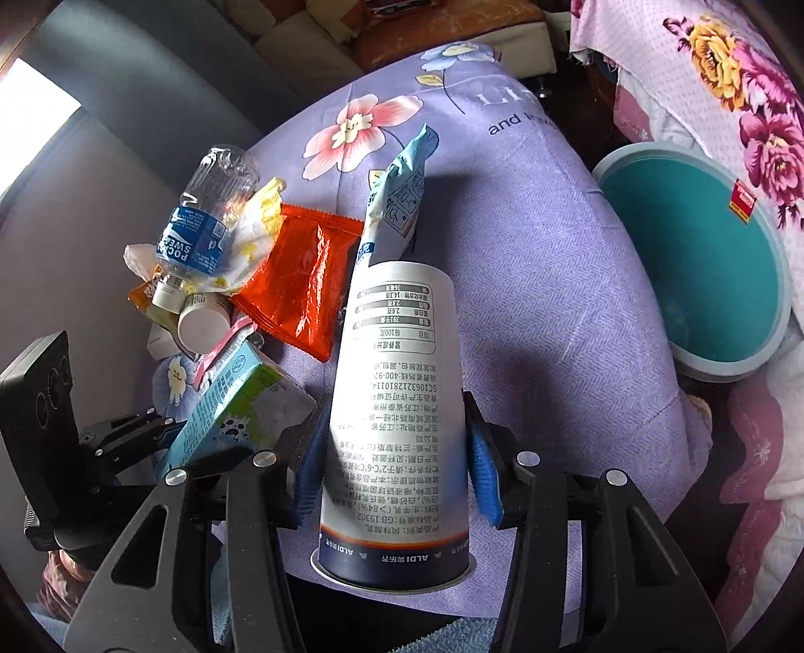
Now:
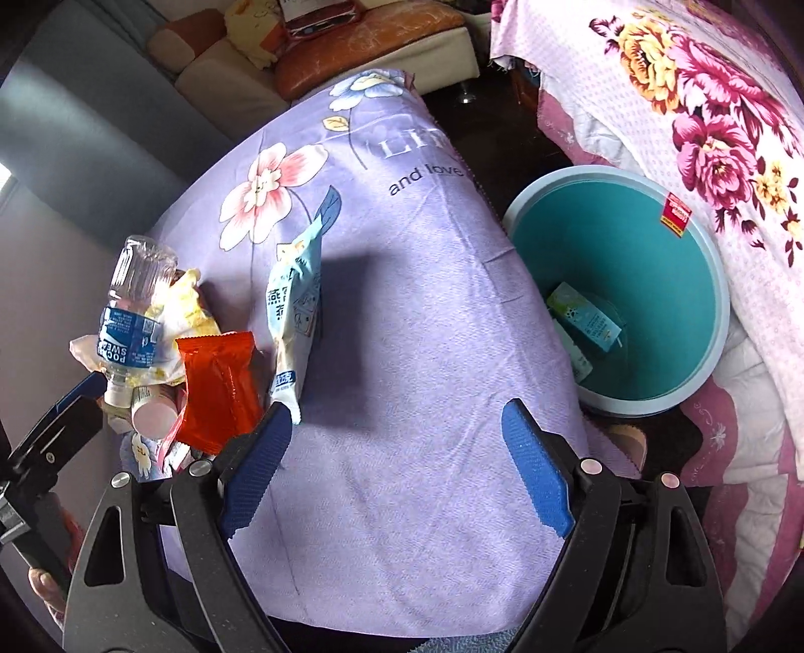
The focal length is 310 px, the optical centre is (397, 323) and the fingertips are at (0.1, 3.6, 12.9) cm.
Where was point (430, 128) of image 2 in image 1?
[523, 90]
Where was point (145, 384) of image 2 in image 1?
[202, 291]
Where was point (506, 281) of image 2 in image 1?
[604, 212]
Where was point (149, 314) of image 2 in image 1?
[222, 220]
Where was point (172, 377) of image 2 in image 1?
[233, 287]
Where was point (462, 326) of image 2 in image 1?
[564, 244]
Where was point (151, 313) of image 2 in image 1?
[223, 219]
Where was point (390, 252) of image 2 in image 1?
[490, 179]
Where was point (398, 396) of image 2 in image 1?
[494, 308]
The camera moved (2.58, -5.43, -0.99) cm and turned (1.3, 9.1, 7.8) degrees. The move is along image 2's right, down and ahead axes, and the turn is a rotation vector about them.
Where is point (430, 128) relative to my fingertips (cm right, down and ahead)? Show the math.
Match in image 1: (523, 90)
Lens distortion: too large to triangulate
Estimated depth ≈ 25.9 cm
Right of the camera ≈ 3.3 cm
Down from the camera ≈ -19.1 cm
From the fingertips = (right, down, depth) − fingertips = (3.3, -19.1, 25.9) − (0.1, 3.6, 12.9) = (3.2, -22.7, 13.0) cm
Between the fingers? no
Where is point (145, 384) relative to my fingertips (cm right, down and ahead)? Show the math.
Match in image 1: (202, 291)
Lens distortion: too large to triangulate
Estimated depth ≈ 21.8 cm
Right of the camera ≈ -23.9 cm
Down from the camera ≈ 5.8 cm
From the fingertips = (right, down, depth) − fingertips = (-23.9, 5.8, 21.8) − (0.1, 3.6, 12.9) = (-24.0, 2.2, 8.9) cm
Between the fingers? no
